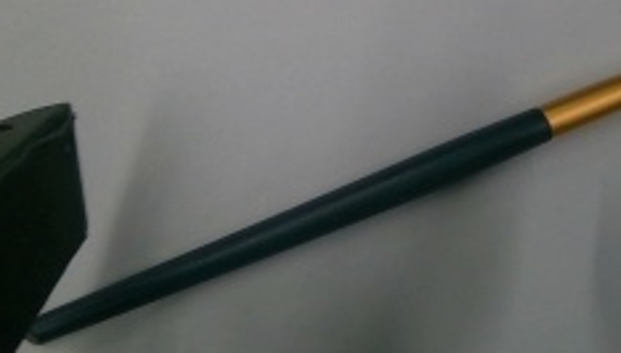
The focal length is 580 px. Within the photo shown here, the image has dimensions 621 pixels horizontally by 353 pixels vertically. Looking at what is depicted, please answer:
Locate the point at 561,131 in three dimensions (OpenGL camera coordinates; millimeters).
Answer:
(50, 9, -116)

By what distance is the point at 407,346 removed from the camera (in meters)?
0.116

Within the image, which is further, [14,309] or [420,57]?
[420,57]

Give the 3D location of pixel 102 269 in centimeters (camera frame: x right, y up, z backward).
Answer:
(-4.1, -1.8, -11.5)

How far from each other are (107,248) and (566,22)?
0.107 meters

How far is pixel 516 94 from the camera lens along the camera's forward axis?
0.121 m

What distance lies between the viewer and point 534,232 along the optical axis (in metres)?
0.119

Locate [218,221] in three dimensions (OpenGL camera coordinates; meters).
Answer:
(-0.018, -0.009, -0.117)

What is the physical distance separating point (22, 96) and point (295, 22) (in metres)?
0.059

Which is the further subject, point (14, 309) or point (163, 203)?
point (163, 203)

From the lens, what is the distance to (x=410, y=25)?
0.121 meters

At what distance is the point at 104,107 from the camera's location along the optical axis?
0.118 metres

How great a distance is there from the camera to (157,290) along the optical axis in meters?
0.111

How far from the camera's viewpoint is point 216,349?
115 mm

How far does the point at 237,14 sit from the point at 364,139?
38 millimetres

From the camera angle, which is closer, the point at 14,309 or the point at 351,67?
the point at 14,309

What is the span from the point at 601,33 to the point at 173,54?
0.302ft

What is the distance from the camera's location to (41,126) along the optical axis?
0.081 meters

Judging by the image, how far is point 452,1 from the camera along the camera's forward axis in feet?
0.400

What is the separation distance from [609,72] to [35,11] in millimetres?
124
